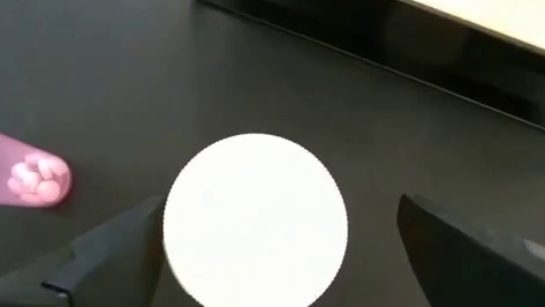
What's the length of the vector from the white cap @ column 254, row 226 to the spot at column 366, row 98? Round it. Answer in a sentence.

Between the white cap @ column 254, row 226 and the spot at column 366, row 98, the distance is 0.10 m.

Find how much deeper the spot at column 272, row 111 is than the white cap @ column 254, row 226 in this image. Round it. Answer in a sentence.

Measured from the camera, the spot at column 272, row 111 sits behind the white cap @ column 254, row 226 by 0.08 m.

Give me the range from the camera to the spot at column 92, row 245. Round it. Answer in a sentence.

The spot at column 92, row 245 lies at roughly 0.07 m from the camera.

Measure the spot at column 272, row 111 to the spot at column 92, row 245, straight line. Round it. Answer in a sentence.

A straight line from the spot at column 272, row 111 to the spot at column 92, row 245 would be 0.10 m long.

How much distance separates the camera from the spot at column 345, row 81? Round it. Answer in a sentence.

The estimated depth of the spot at column 345, row 81 from the camera is 0.17 m.

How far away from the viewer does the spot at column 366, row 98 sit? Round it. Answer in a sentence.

The spot at column 366, row 98 is at a depth of 0.17 m.

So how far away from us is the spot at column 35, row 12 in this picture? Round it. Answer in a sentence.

Seen from the camera, the spot at column 35, row 12 lies at a depth of 0.17 m.

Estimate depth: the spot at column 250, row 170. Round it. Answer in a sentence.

The camera is separated from the spot at column 250, row 170 by 0.09 m.

